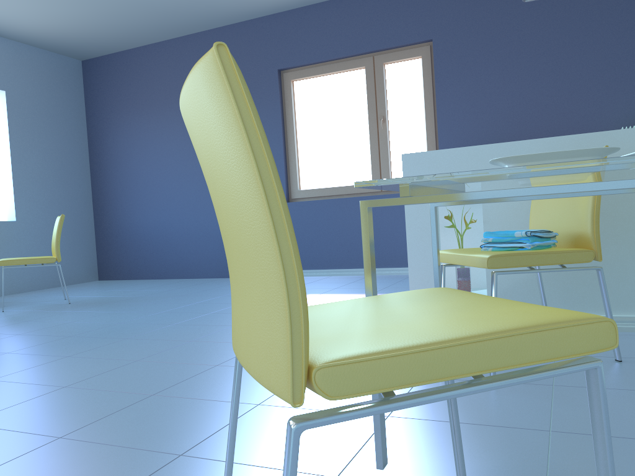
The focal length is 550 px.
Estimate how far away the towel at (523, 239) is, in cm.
188.6
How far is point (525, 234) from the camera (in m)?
1.867
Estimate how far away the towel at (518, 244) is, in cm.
188.4
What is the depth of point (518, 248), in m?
1.877
